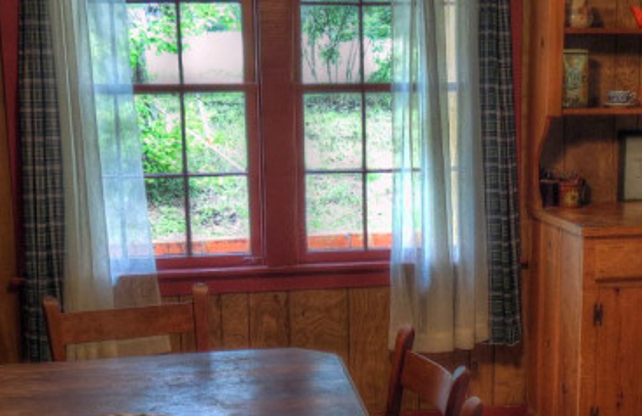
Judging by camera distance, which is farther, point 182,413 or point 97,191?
point 97,191

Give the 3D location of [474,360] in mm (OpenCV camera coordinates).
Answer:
(624, 623, 4328)

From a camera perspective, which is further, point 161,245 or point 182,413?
point 161,245

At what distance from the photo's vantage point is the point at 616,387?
3.81 meters

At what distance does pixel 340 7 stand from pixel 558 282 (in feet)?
4.33

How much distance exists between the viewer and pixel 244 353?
2793mm

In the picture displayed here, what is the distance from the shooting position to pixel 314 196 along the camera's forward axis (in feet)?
13.8

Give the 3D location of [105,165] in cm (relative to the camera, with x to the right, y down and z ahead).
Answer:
(-75, -15, 397)

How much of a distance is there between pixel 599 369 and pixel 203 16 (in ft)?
6.35

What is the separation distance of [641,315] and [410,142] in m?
1.07

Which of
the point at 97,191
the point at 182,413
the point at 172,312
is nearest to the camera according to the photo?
the point at 182,413

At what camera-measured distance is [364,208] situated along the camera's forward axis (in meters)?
4.24

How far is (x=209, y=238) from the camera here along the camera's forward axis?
13.8 feet

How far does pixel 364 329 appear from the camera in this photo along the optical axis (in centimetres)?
424

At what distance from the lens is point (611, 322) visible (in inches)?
149

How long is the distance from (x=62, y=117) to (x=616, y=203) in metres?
2.13

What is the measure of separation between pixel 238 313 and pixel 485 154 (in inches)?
44.2

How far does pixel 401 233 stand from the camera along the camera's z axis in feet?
13.4

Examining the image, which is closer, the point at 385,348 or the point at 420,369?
the point at 420,369

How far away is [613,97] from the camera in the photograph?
4107 mm

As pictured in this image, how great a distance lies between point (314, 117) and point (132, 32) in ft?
2.35

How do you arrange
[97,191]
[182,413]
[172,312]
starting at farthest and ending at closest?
[97,191], [172,312], [182,413]

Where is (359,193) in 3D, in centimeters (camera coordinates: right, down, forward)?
(15, -6, 423)
